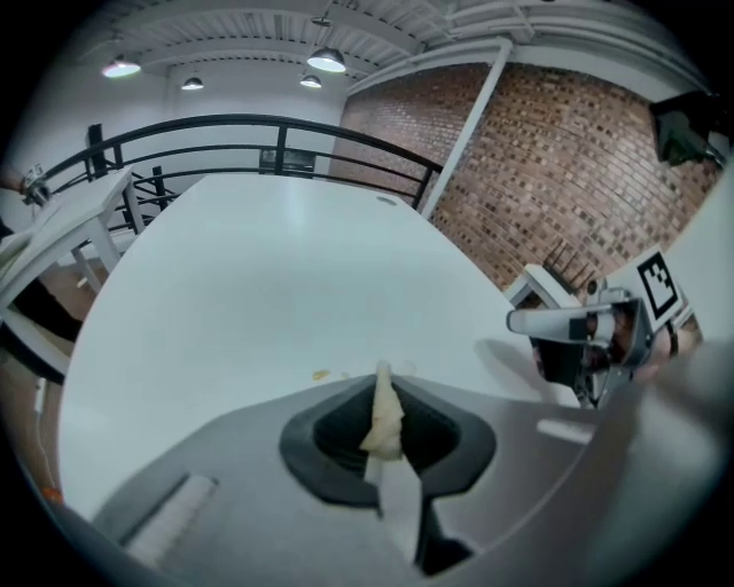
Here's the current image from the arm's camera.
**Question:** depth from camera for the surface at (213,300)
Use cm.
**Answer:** 11.7 centimetres

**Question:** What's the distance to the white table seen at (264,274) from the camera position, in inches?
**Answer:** 6.1 inches

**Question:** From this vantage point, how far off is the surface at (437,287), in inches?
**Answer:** 9.3 inches

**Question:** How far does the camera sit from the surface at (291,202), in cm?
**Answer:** 29.1 centimetres

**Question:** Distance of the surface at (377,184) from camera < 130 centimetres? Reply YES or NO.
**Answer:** NO

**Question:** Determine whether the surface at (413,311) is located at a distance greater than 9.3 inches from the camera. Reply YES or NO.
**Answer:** NO

